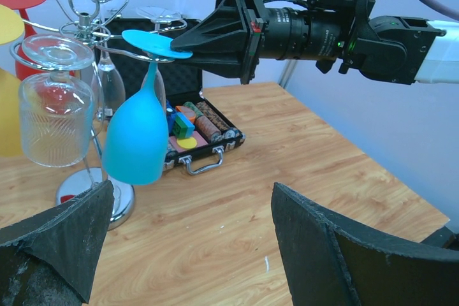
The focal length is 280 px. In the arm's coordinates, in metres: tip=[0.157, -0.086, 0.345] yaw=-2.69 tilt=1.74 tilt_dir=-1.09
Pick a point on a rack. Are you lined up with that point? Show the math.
Rack: at (85, 26)
Spot straight below the gripper: below the picture
Error right in the picture ~ -0.123 m
Error up in the picture ~ 0.231 m
Picture right, in the arm's axes = (cos(yaw), sin(yaw)) = (cos(-2.69), sin(-2.69)) = (-0.900, -0.436)
Picture up, in the arm's axes = (-sin(yaw), cos(yaw)) = (0.436, -0.900)
Move = error right * picture right + error up * picture up = -0.123 * (-0.900, -0.436) + 0.231 * (0.436, -0.900) = (0.211, -0.154) m
Goal = tip + move = (0.157, -0.086) + (0.211, -0.154) = (0.368, -0.240) m
Length of the move = sqrt(0.211**2 + (-0.154)**2) = 0.261 m
Lined up (within 0.02 m)? 0.261 >= 0.02, so no
